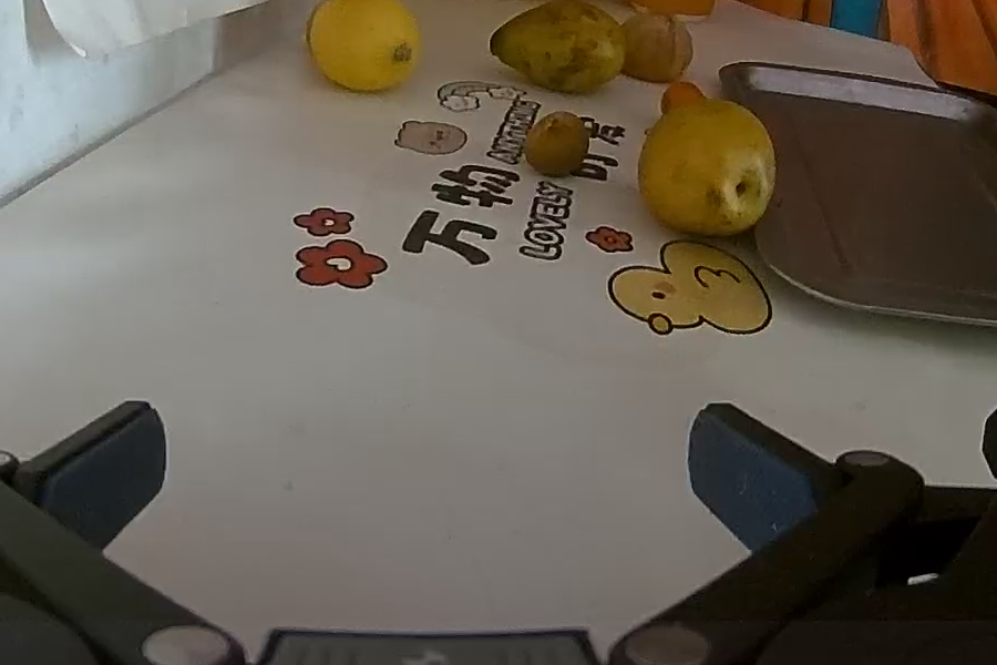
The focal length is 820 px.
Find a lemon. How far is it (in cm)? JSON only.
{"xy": [706, 174], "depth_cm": 29.5}
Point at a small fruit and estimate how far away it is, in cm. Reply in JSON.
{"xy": [361, 39], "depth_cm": 41.1}
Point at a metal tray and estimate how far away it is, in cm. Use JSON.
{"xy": [915, 204], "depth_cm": 36.7}
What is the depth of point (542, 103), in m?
0.45
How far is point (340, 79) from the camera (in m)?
0.42
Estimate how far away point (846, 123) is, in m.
0.47
